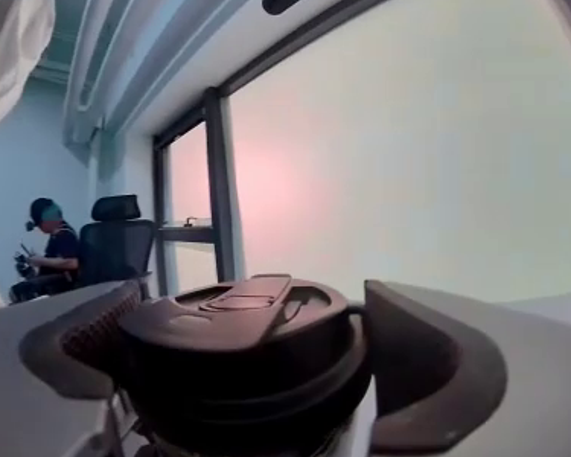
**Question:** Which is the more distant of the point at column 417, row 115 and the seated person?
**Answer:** the seated person

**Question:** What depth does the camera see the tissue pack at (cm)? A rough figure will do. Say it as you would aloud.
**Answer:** no tissue pack in this image

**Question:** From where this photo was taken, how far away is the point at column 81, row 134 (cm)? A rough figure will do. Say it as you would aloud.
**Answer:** one hundred seventy-three centimetres

